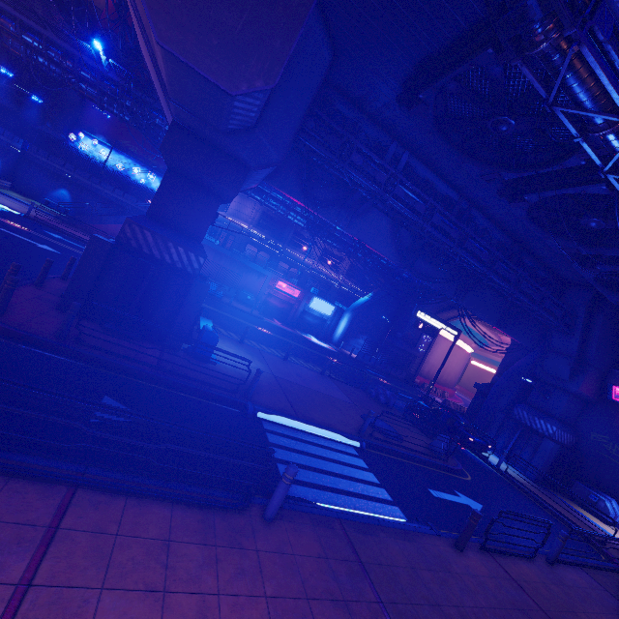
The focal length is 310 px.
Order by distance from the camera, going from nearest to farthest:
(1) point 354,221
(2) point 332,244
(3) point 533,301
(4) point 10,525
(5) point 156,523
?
(4) point 10,525, (5) point 156,523, (1) point 354,221, (3) point 533,301, (2) point 332,244

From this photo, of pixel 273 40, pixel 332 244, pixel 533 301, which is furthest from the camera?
pixel 332 244

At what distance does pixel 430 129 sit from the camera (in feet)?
37.0

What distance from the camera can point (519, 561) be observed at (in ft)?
28.8

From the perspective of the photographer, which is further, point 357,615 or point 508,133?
point 508,133

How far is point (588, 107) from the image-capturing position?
6402mm

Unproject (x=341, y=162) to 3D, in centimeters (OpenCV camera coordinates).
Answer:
(134, -609, 1278)

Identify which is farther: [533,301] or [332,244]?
[332,244]

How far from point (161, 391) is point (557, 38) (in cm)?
1161

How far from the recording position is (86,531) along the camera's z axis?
4023 millimetres

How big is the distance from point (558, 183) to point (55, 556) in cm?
1603

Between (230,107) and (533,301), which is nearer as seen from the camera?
(230,107)

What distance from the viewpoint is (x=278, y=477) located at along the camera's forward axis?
7461mm

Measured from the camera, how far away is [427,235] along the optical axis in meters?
16.1

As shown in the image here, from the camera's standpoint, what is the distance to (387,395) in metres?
20.1

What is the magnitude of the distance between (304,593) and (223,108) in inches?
406

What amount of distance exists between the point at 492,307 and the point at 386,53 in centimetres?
1823

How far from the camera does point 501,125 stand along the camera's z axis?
959cm

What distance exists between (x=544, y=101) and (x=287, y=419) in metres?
11.1

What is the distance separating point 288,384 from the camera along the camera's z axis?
1431 cm

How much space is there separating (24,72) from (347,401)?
4006 cm

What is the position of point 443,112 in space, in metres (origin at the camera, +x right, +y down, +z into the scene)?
(4.77, -7.01, 11.02)

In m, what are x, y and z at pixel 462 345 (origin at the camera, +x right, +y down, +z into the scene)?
(23.19, 5.49, 46.81)
